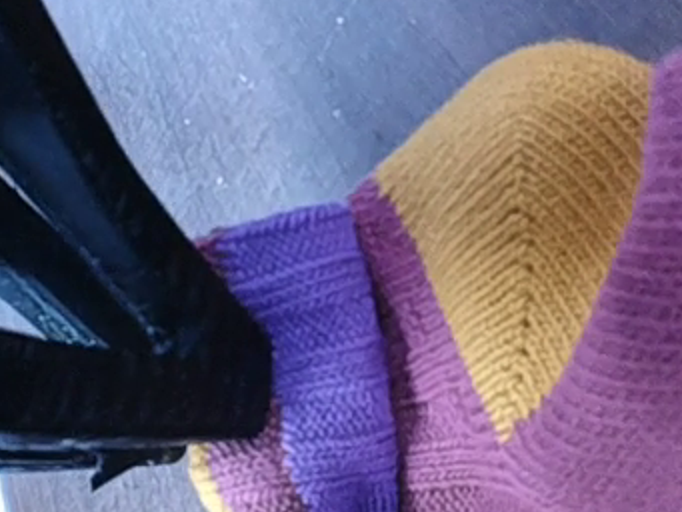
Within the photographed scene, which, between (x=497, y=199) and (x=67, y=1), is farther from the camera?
(x=67, y=1)

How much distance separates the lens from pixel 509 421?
7.6 centimetres

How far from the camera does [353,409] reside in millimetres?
86

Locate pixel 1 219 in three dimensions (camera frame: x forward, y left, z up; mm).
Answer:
(89, 49, 5)

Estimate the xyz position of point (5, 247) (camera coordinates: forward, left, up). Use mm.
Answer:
(89, 48, 1)

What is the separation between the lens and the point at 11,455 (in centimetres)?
7.7

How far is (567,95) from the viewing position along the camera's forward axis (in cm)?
7.3

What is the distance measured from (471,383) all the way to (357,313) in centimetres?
1.8

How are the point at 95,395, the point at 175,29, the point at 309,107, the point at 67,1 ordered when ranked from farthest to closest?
the point at 67,1 → the point at 175,29 → the point at 309,107 → the point at 95,395

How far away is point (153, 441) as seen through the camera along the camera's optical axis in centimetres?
7.1

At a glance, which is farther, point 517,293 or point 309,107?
point 309,107

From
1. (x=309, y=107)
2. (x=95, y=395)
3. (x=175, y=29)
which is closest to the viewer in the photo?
(x=95, y=395)

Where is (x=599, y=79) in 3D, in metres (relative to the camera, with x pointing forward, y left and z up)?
(0.072, -0.030, 0.020)

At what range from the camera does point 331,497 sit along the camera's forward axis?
8.3cm

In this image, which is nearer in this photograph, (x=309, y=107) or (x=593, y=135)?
(x=593, y=135)

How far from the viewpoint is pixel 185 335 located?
8.2 centimetres

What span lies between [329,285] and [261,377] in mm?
15

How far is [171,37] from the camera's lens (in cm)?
16.3

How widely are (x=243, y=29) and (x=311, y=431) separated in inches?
3.54

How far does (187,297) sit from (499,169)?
0.04 metres

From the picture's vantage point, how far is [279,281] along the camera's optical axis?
0.296ft

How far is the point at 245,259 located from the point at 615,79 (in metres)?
0.05
